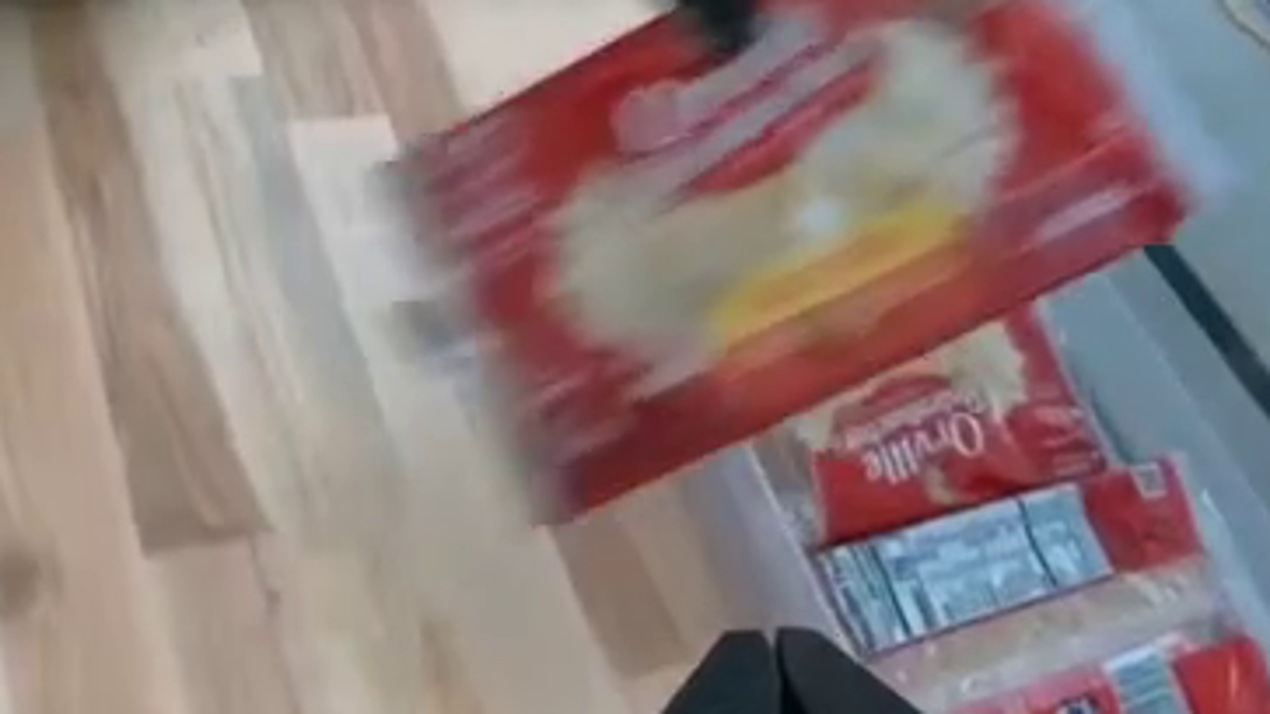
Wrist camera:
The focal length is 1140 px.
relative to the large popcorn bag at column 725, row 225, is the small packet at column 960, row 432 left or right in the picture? Right
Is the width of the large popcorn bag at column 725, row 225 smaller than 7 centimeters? No
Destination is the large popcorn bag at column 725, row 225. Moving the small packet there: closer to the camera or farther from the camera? Closer
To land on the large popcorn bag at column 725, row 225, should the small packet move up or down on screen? Up
